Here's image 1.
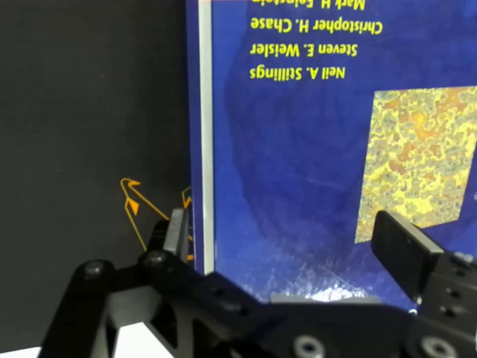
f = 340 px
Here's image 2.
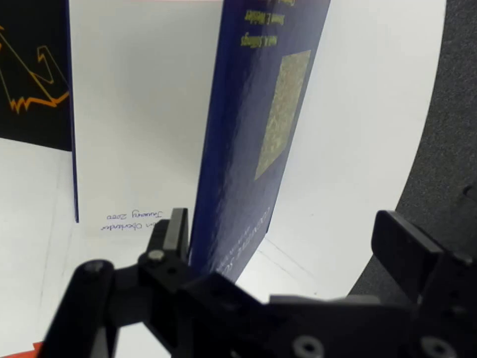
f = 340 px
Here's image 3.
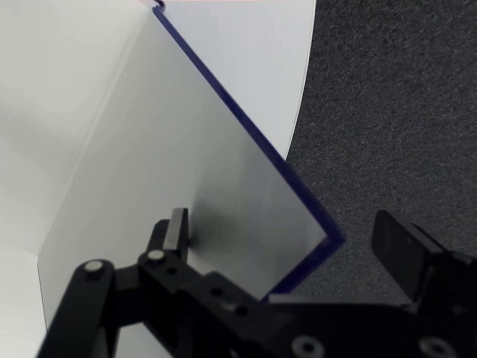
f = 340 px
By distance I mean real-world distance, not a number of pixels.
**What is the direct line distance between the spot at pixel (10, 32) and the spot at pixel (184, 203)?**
6.5 inches

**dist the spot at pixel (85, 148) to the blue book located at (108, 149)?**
1.6 inches

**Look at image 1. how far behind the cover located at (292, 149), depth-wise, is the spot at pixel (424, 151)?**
1.2 inches

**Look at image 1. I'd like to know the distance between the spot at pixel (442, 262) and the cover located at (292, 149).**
2.6 inches

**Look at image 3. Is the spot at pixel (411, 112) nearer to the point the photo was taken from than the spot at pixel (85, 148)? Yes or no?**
No

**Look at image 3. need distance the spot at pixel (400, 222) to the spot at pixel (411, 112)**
44.2 inches

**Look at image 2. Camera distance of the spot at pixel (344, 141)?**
14.4 inches

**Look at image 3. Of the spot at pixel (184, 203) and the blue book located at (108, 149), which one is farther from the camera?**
The blue book located at (108, 149)

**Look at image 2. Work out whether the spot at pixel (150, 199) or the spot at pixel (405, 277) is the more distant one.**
The spot at pixel (150, 199)

